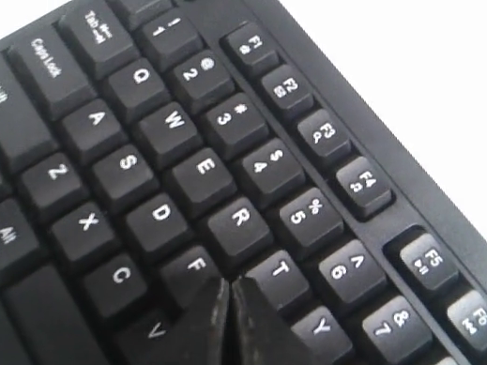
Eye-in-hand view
Please report the distance between the fingertips and the keyboard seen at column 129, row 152. 6.1 centimetres
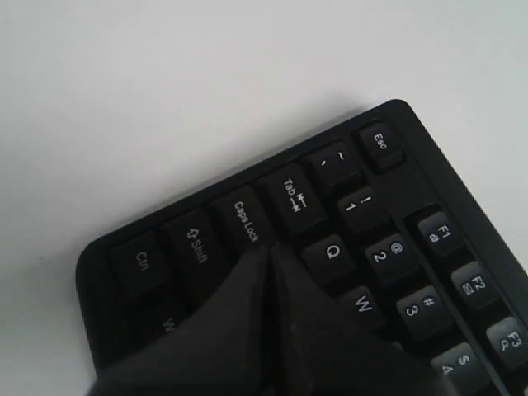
Please report the distance between the fingertips and the keyboard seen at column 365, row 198. 5.0 centimetres
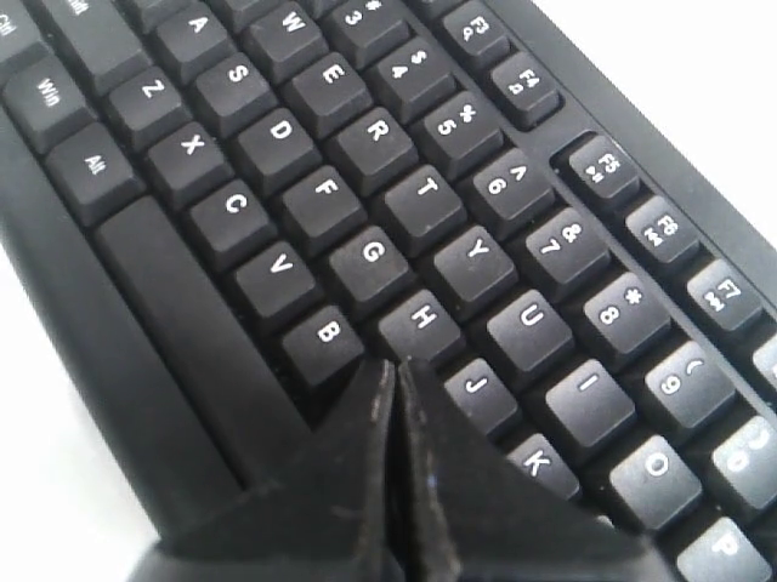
Please report the distance between the fingertips and the keyboard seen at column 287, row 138. 7.2 centimetres
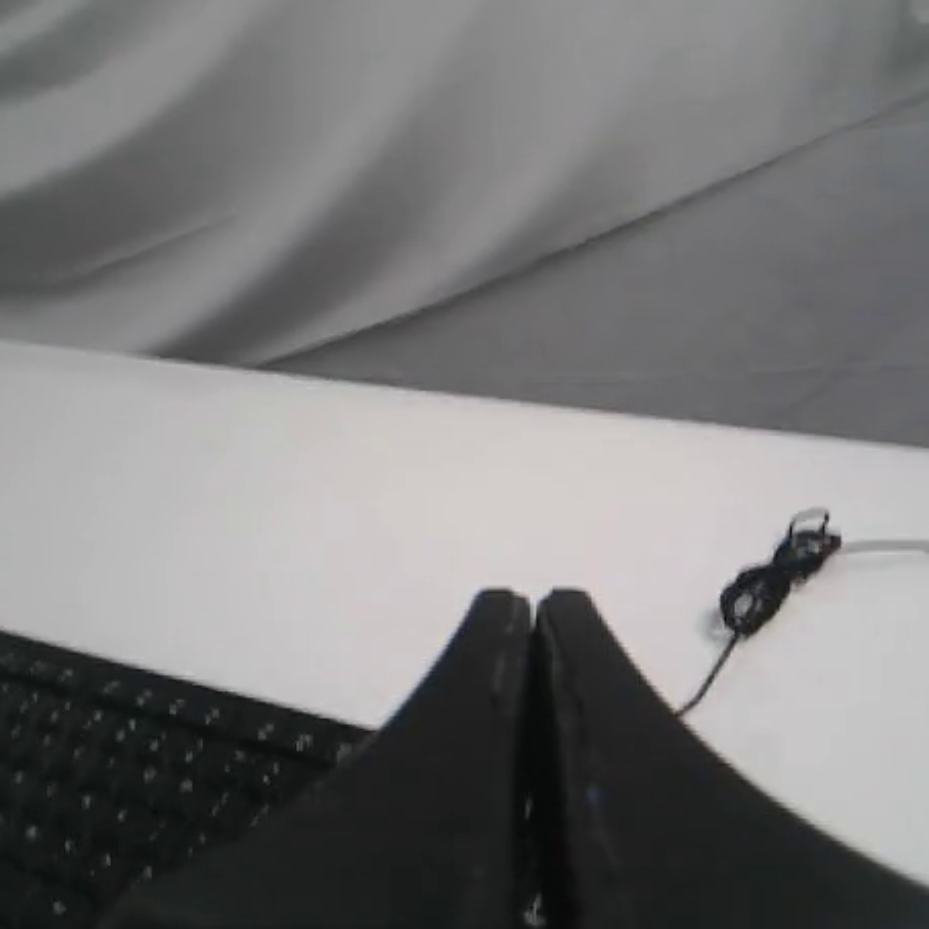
Please report the distance between the fingertips and the keyboard seen at column 43, row 778. 36.0 centimetres
